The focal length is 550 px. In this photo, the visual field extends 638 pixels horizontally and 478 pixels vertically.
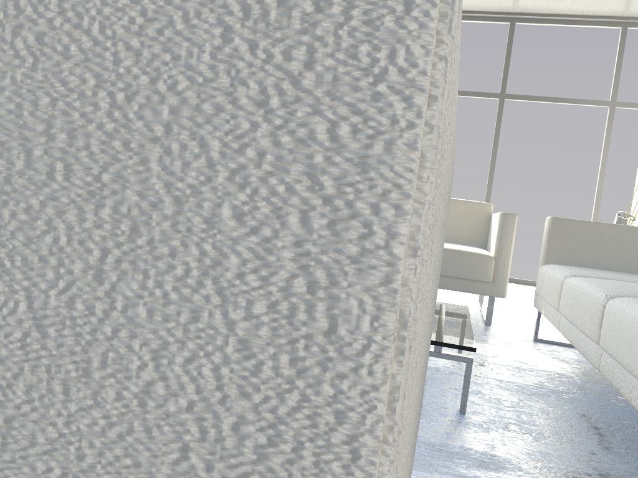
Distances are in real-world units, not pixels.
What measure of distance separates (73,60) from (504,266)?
284 cm

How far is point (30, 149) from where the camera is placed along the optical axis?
18 centimetres

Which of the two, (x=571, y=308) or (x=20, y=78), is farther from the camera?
(x=571, y=308)

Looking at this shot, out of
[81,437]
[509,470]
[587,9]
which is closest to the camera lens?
[81,437]

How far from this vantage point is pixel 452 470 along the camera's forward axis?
44.7 inches

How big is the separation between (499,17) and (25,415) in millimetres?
5732

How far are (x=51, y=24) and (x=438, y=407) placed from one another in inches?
58.8

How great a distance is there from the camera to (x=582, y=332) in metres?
1.64

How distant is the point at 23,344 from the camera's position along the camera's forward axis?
184 millimetres

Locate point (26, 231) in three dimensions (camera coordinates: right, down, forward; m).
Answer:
(-0.10, 0.00, 0.18)

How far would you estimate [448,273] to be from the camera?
2873mm

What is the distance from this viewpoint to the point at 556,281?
212 centimetres

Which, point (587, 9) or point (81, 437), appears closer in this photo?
point (81, 437)

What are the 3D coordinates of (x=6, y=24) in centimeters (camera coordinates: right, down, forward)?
(-10, -7, 18)

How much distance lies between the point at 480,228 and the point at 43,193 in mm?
3412

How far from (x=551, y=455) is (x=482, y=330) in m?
1.44

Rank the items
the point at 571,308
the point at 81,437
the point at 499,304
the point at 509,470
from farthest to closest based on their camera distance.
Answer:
1. the point at 499,304
2. the point at 571,308
3. the point at 509,470
4. the point at 81,437

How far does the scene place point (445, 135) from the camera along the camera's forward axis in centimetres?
20

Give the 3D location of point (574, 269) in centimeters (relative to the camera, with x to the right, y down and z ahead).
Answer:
(103, 12, 222)

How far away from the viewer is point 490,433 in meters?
1.37

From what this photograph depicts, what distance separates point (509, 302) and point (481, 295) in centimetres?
40

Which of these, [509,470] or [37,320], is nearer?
[37,320]

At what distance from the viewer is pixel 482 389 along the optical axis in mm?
1728
